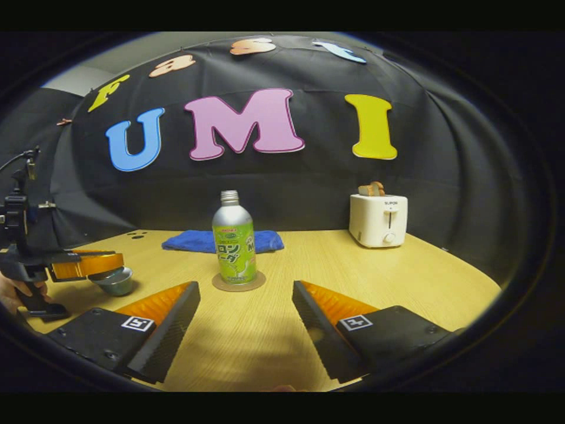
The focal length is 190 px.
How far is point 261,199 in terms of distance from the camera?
0.625m

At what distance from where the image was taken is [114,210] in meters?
0.533

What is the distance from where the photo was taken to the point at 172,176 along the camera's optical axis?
0.575m

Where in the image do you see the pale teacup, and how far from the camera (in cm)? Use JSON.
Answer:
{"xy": [116, 284], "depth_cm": 19.6}

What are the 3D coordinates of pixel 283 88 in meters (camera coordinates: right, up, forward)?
(0.031, 0.466, 0.494)

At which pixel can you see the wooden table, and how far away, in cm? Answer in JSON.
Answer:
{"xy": [398, 277], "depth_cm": 30.3}

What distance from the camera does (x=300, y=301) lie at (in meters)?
0.129

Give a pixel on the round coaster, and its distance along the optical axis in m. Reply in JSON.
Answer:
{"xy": [239, 287], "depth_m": 0.305}

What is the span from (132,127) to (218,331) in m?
0.771

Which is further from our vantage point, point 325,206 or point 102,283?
point 325,206

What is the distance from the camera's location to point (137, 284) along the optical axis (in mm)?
264

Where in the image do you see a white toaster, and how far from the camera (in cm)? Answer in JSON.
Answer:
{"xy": [378, 219], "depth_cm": 44.3}

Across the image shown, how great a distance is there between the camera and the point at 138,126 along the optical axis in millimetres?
470

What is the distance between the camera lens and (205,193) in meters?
0.607

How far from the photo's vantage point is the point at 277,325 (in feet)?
0.666

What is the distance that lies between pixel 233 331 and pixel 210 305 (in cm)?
7.6

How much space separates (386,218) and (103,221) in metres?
1.018

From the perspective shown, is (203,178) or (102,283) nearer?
(102,283)

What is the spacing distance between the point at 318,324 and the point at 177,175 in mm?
663

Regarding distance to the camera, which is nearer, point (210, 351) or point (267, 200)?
point (210, 351)

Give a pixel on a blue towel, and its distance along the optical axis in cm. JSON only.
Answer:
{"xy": [190, 241], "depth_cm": 49.4}

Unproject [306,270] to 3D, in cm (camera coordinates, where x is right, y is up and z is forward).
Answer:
(5.5, -13.9, 38.2)
